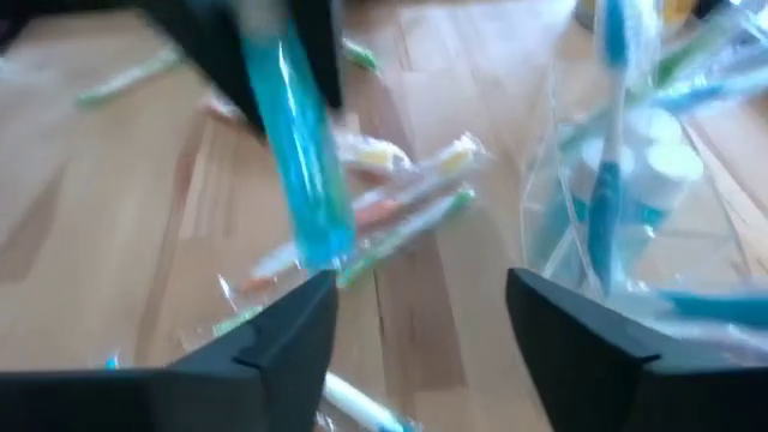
left-right and up-down from the gripper's centerline to the tube located at (x=298, y=157) - 3.9 centimetres left, then 3.1 centimetres up
fingers to the tube located at (x=298, y=157) forward along the tool axis - 2.1 centimetres
